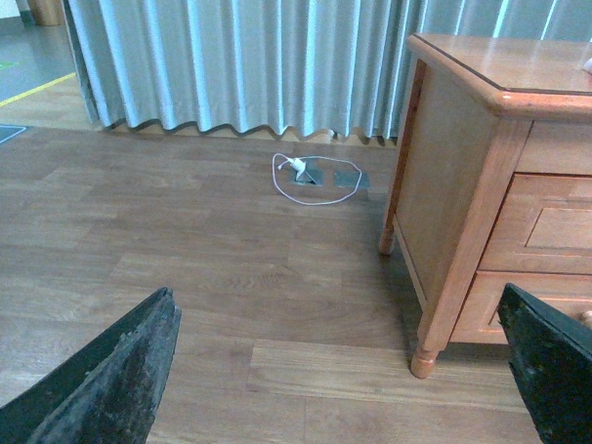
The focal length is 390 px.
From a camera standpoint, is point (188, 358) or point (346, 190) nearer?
point (188, 358)

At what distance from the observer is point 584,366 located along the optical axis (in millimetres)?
71

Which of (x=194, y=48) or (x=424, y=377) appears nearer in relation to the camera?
(x=424, y=377)

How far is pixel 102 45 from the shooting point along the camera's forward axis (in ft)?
4.801

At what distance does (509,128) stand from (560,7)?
1.348m

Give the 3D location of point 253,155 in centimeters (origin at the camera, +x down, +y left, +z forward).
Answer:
(-25.8, 16.5, 152.0)

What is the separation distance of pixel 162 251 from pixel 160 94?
826 millimetres

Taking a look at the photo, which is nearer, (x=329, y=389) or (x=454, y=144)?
(x=454, y=144)

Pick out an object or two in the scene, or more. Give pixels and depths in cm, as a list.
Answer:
- nightstand [452,181]: 54.4 cm

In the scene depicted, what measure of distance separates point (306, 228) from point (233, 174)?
41.4 centimetres

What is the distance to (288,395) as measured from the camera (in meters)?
0.667

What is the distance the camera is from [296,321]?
2.679 feet

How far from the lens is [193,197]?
1226mm

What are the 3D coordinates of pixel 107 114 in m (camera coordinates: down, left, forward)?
(-0.449, 0.786, 1.622)

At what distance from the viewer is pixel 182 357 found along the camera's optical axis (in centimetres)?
72.6

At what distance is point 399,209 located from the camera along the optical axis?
0.899 m

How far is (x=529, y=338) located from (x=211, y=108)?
5.479ft

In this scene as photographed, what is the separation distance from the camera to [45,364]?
2.314 ft
